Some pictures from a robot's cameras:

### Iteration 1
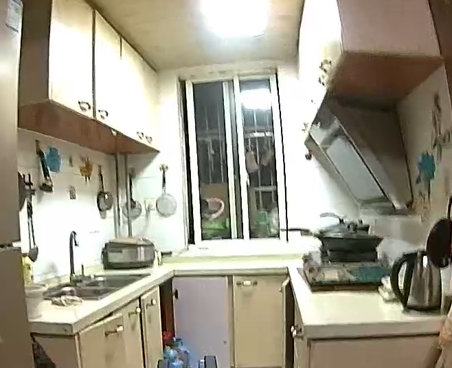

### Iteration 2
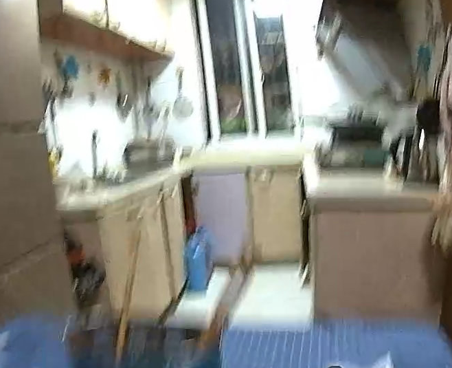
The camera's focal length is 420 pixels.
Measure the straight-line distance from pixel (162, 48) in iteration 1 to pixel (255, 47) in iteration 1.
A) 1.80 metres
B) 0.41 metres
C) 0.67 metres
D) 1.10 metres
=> C)
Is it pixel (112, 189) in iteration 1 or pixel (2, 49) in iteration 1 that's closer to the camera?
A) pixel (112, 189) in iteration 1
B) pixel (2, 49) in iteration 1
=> B)

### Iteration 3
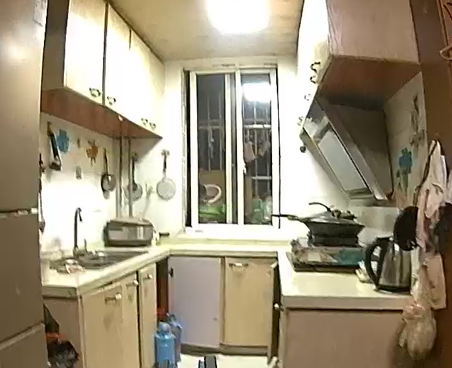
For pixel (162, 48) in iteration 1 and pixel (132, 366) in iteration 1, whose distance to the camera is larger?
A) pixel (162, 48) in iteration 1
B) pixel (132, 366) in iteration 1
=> A)

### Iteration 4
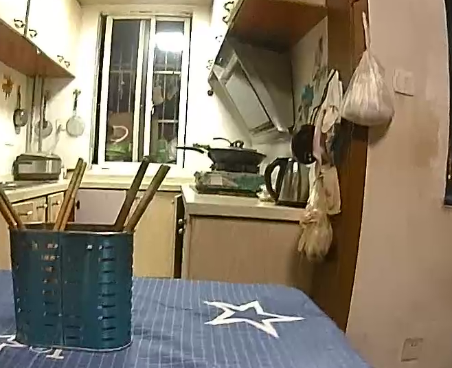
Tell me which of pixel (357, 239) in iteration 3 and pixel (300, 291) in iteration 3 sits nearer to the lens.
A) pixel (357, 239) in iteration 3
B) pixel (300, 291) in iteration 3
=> B)
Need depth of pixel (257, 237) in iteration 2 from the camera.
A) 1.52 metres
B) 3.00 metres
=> B)
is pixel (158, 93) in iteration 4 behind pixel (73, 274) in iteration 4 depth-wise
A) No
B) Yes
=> B)
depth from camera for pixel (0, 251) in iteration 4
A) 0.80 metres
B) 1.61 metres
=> B)
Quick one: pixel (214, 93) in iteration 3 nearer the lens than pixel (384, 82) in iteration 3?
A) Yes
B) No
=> B)
